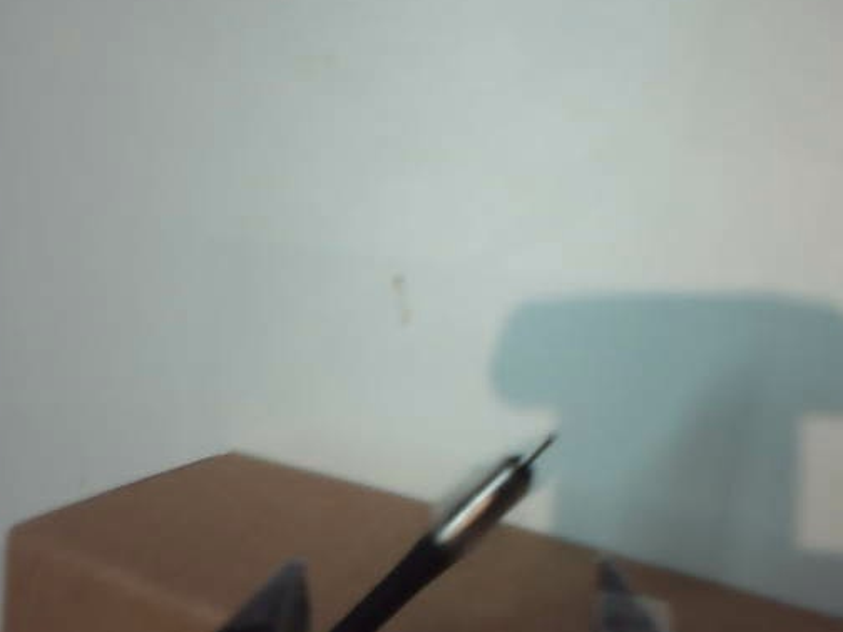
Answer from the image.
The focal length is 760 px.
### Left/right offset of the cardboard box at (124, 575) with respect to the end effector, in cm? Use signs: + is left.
+7.2

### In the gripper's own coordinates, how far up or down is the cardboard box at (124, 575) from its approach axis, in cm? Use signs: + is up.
-4.7

